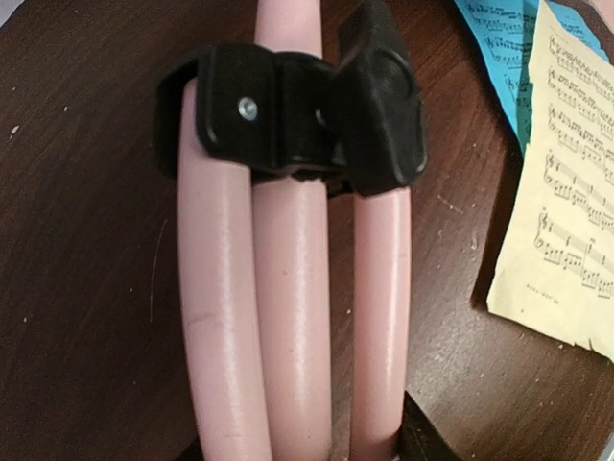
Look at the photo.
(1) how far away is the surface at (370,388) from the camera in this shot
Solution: Roughly 6.9 cm.
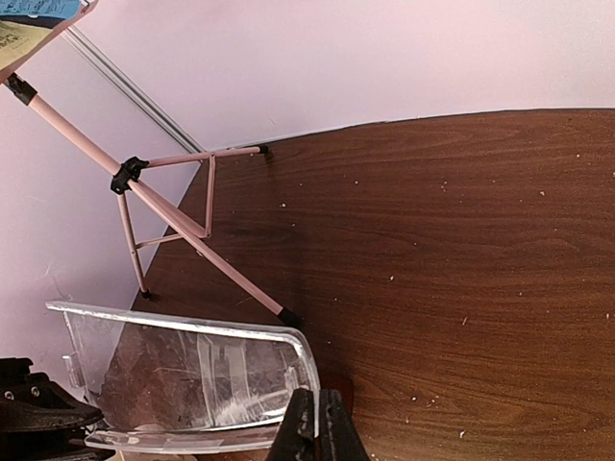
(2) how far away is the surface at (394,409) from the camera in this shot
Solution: Roughly 31.0 cm.
